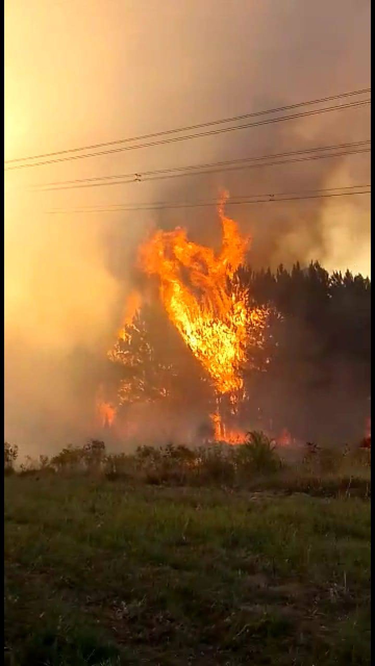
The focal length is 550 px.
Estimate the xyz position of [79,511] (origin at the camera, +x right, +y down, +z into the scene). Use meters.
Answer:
(-2.32, 3.85, 11.87)

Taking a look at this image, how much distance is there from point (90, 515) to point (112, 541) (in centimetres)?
203

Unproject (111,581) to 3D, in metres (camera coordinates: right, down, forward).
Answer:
(-1.07, 3.52, 7.82)

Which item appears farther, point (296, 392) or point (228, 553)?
point (296, 392)

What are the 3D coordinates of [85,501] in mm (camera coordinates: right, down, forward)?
(-2469, 4058, 13320)

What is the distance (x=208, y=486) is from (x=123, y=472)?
353cm

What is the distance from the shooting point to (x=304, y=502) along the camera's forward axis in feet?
44.6

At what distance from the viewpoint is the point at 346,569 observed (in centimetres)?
856

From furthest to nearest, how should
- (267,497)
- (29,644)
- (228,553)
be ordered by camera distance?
(267,497) > (228,553) > (29,644)

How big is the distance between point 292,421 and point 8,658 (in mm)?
43757

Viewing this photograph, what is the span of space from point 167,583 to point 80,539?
8.27ft

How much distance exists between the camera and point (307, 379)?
4903cm

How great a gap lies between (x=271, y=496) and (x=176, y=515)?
4.55m

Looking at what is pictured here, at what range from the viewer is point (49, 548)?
899cm

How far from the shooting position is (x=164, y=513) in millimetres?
11492

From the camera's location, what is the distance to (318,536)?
10.3 meters

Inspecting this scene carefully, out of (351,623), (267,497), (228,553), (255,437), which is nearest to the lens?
(351,623)

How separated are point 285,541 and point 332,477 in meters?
7.28

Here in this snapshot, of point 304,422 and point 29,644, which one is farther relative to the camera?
point 304,422

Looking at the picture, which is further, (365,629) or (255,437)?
(255,437)

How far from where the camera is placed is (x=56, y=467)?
810 inches

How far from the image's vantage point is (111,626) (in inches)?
258

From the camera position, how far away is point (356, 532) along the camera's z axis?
10773mm
